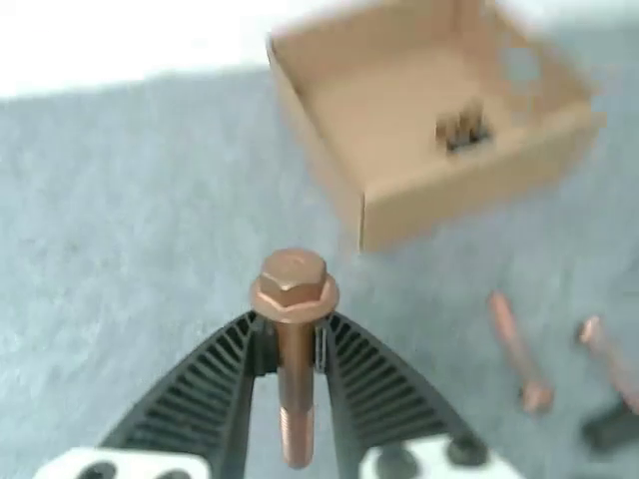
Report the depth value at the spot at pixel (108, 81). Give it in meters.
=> about 0.452 m
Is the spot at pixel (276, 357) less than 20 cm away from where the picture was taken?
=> yes
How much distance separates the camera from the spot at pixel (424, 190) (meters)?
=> about 0.286 m
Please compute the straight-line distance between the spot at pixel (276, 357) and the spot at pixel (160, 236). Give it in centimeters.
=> about 26.0 cm
